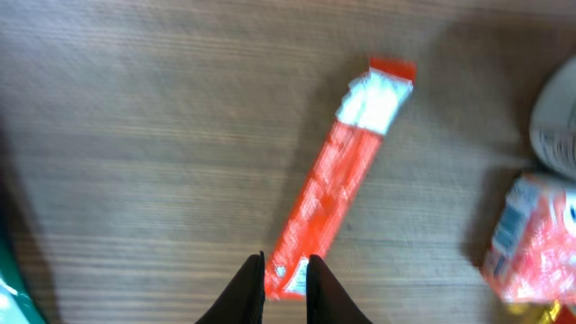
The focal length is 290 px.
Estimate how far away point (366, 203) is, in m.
0.17
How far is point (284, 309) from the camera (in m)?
0.19
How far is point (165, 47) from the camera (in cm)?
13.1
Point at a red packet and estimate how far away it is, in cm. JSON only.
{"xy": [381, 89], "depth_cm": 13.1}
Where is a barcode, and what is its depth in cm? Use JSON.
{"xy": [513, 220], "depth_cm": 16.4}
